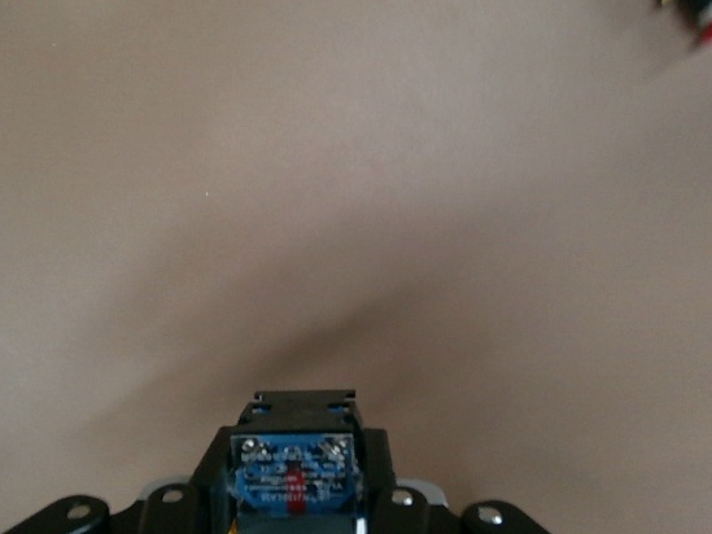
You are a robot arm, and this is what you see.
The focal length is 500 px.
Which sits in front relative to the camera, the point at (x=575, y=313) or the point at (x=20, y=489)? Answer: Looks like the point at (x=575, y=313).
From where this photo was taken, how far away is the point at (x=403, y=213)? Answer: Close to 0.37 m.
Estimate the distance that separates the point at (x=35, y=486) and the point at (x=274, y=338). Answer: Close to 0.27 m.
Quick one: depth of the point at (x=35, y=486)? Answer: 0.43 m, roughly.
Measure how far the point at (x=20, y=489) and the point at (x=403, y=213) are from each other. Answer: Straight line: 0.42 m.
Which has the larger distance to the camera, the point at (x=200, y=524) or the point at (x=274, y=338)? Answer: The point at (x=274, y=338) lies farther out.
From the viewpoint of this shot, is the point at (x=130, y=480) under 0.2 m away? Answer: Nope.
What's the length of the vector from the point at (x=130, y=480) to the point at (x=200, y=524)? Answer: 0.37 m or so.
